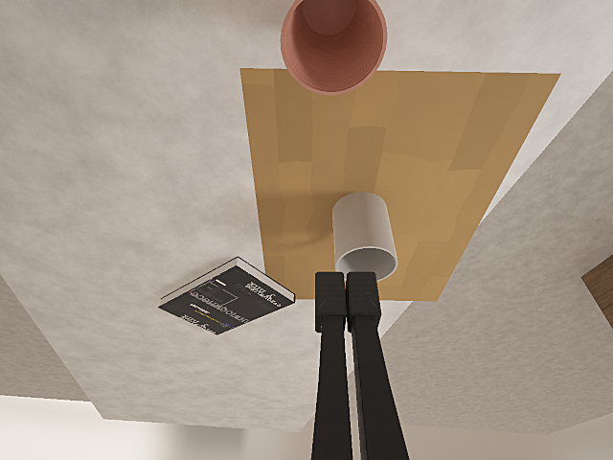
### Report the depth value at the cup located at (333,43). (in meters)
0.337

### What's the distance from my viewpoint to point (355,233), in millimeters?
455

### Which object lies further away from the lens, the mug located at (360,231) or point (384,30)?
mug located at (360,231)

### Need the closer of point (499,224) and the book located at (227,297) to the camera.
book located at (227,297)

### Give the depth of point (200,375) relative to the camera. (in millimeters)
1036

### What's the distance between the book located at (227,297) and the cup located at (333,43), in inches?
19.3

